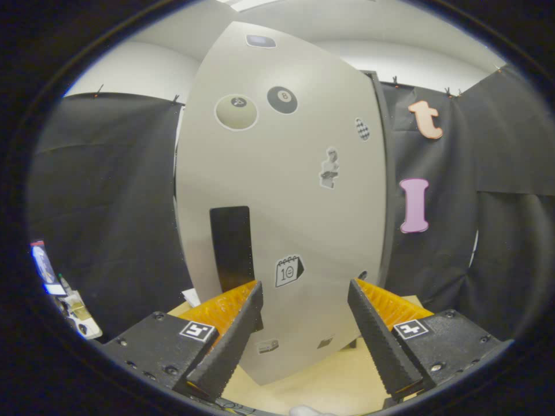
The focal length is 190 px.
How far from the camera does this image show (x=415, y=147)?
0.74 m

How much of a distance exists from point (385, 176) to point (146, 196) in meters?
1.22

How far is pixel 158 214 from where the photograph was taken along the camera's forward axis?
1.01 metres

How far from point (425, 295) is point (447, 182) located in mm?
810

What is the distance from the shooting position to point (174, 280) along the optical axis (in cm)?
102.3

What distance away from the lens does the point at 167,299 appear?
94.8cm

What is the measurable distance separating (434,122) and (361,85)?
838mm

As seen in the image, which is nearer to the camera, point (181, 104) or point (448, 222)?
point (448, 222)

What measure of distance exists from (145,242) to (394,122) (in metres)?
1.68

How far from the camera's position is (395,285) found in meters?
0.85

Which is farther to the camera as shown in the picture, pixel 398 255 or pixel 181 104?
pixel 181 104

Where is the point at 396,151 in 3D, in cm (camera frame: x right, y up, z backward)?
(62.5, 35.2, -79.9)

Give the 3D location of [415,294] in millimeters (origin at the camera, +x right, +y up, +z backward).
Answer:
(835, -626, -789)

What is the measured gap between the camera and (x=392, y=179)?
1.140ft

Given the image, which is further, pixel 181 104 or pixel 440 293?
pixel 181 104

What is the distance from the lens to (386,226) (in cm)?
36.6

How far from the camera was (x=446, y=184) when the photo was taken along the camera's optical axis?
0.69 metres

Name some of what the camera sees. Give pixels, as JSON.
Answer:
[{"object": "shoe cabinet door", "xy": [282, 190]}]
